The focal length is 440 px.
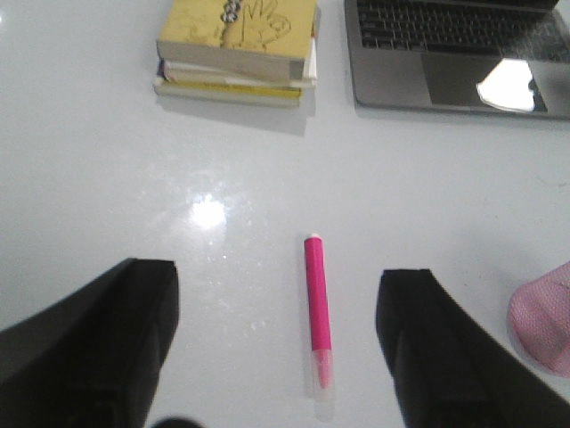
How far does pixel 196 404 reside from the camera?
1.039 ft

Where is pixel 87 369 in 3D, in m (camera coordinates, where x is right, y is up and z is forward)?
(-0.033, -0.029, 0.074)

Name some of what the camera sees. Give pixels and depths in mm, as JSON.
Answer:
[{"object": "pink marker", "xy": [318, 308], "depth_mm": 345}]

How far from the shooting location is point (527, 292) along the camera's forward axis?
0.362 metres

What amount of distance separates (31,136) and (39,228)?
100 mm

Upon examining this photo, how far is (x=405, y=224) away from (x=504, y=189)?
4.62 inches

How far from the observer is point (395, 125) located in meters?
0.473

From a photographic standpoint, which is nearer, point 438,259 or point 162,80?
point 438,259

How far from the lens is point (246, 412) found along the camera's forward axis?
1.042ft

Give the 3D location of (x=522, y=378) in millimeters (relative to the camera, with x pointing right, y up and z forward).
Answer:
(39, -31, 73)

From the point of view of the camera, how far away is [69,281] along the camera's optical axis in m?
0.351

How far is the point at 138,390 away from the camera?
7.9cm

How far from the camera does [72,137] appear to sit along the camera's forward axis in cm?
42.1

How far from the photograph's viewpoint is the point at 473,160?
0.459 m

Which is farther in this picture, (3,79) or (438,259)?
(3,79)

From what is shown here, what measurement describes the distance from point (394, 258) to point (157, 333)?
32.7cm

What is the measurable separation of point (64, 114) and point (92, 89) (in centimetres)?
4.0

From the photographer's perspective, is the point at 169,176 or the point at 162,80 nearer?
the point at 169,176
